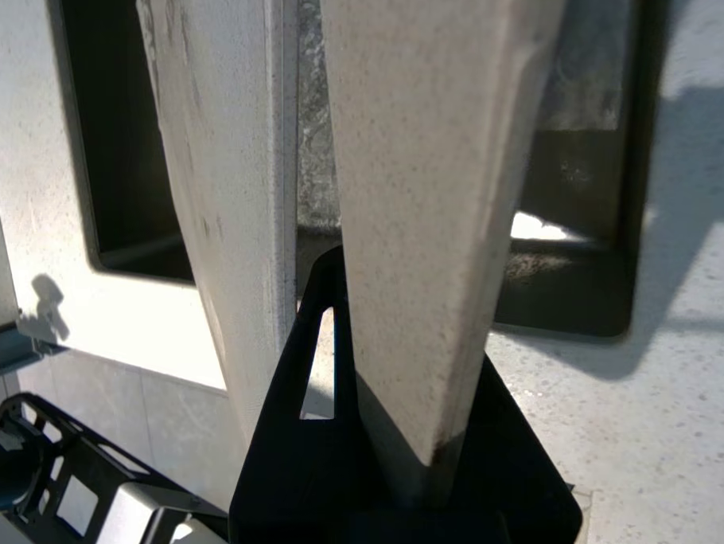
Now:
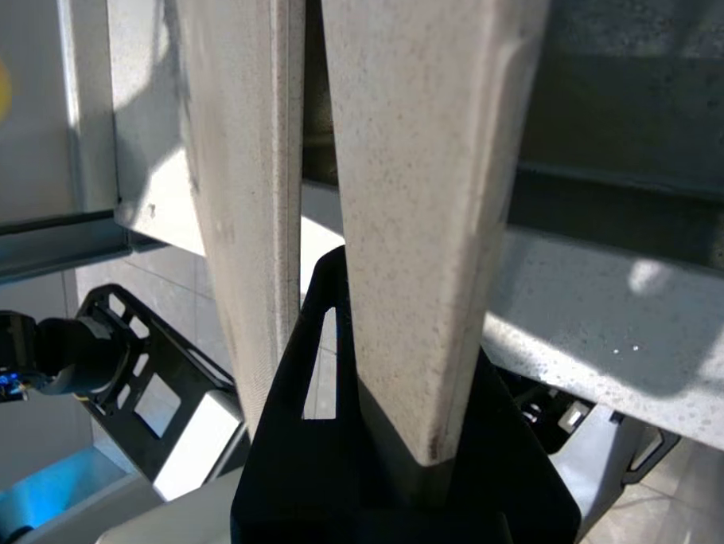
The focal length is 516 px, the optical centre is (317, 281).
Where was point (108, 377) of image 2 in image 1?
[25, 486]
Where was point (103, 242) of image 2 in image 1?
[9, 354]
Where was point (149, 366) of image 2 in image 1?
[66, 468]
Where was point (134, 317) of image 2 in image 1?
[47, 422]
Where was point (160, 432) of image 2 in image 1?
[82, 531]
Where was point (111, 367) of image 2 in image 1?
[26, 476]
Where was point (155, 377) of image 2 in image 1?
[72, 479]
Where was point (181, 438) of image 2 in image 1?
[101, 535]
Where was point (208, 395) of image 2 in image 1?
[121, 489]
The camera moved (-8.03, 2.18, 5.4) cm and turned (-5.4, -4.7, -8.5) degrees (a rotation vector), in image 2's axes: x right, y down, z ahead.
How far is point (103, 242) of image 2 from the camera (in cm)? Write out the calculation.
Same point in image 1: (9, 354)
Lens distortion: small
Corrected for the turn = (9, 354) rotated by (5.4, 4.7, 8.5) degrees = (62, 262)
Shift in x = 62 - 103 = -41 px
Pixels from centre = 62 - 317 = -255 px
Depth = (focal length · move right - pixels from centre · move ahead) / shift = (516 · (-8.03) - (-255) · 5.4) / (-41) = (-4143.48 - (-1377)) / (-41) = -2766.48 / (-41) = 67.5 cm
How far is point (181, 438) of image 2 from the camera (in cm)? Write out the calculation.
Same point in image 1: (101, 535)
Lens distortion: small
Corrected for the turn = (101, 535) rotated by (5.4, 4.7, 8.5) degrees = (127, 442)
Shift in x = 127 - 181 = -54 px
Pixels from centre = 127 - 317 = -190 px
Depth = (focal length · move right - pixels from centre · move ahead) / shift = (516 · (-8.03) - (-190) · 5.4) / (-54) = (-4143.48 - (-1026)) / (-54) = -3117.48 / (-54) = 57.7 cm
